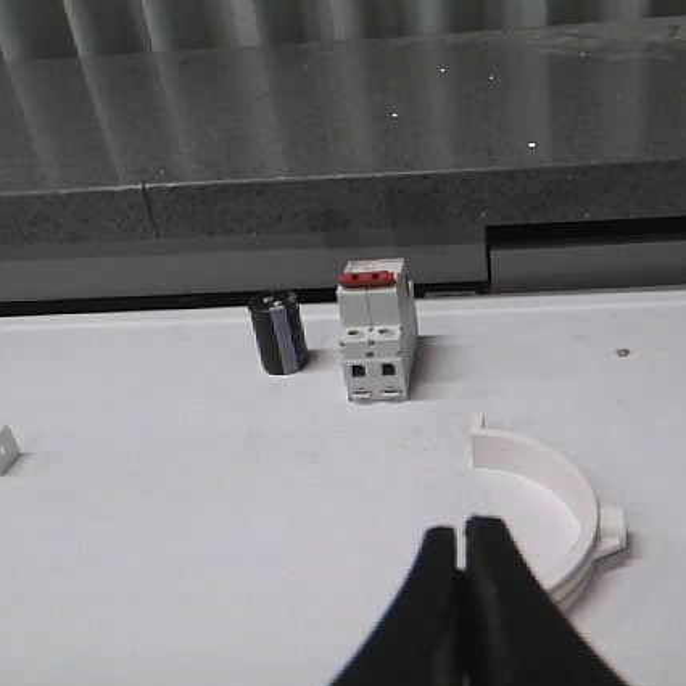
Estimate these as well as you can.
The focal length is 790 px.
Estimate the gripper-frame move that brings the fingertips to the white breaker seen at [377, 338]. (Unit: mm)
The gripper should go 50 millimetres left, 71 millimetres down and 327 millimetres forward.
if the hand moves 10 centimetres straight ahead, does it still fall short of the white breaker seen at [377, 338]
Yes.
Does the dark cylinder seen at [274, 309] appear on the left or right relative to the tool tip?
I'd say left.
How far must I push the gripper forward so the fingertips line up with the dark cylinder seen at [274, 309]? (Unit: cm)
36.5 centimetres in the pointing direction.
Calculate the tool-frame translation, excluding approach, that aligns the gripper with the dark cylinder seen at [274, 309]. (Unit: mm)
The sideways and vertical offset from the gripper's axis to the dark cylinder seen at [274, 309] is 117 millimetres left and 65 millimetres down.
